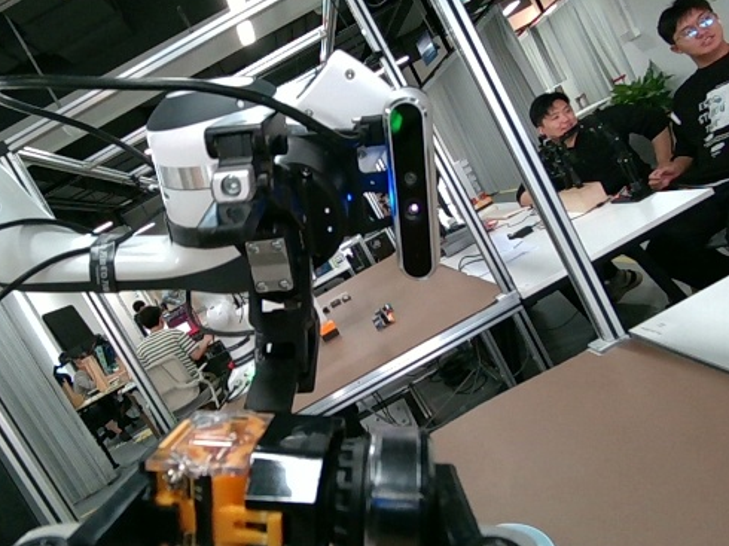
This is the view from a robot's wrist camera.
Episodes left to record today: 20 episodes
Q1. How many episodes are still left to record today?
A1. There are 20 episodes left to record today.

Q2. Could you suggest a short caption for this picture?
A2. Robot arm in a busy workshop

Q3. Check whether the spot at pixel (262,490) lies at a greater depth than the spot at (576,508). Answer yes or no.
A3. no

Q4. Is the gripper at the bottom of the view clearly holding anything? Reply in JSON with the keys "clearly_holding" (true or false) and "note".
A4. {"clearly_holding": false, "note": "No object can be clearly seen in its grasp."}

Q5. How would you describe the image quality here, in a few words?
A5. Indoor lighting, slightly soft and grainy

